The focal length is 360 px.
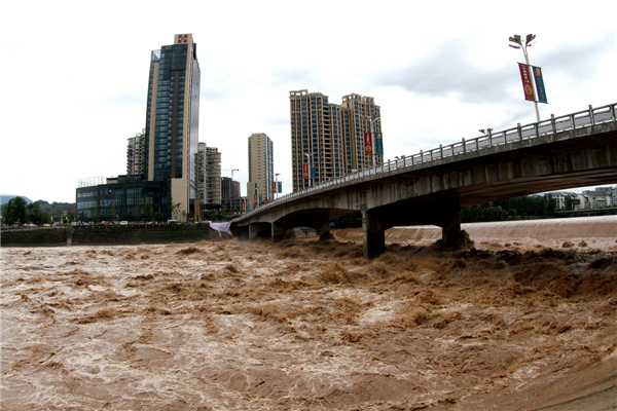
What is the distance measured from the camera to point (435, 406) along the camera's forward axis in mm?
8102

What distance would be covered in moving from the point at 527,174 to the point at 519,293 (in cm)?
859

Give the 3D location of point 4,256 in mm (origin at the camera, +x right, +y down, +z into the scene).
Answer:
(-39157, 6559, 46562)

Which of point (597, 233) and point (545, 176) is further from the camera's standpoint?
point (597, 233)

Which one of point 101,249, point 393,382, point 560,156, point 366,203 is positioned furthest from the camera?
point 101,249

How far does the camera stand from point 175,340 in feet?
43.0

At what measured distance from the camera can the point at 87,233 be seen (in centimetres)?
7731

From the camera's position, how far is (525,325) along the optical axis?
13141mm

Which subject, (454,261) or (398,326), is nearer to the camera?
(398,326)

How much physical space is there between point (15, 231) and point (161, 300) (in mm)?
73689

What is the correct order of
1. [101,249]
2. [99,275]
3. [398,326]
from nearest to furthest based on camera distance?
[398,326] < [99,275] < [101,249]

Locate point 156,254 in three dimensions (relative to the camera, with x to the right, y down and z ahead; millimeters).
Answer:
(-20332, 6548, 48438)

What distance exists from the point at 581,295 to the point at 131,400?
18.2 metres

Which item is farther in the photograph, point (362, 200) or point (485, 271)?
point (362, 200)

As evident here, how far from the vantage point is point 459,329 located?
13.3m

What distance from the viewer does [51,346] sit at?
12.8 m

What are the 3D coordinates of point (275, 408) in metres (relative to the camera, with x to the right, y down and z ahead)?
(-0.77, 4.67, 8.31)

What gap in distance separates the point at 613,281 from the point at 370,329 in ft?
41.3

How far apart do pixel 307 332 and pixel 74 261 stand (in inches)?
1426

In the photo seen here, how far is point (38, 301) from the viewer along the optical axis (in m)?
19.8

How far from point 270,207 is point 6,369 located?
48725 mm

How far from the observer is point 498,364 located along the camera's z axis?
33.2 feet

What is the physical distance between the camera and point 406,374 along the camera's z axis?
986cm
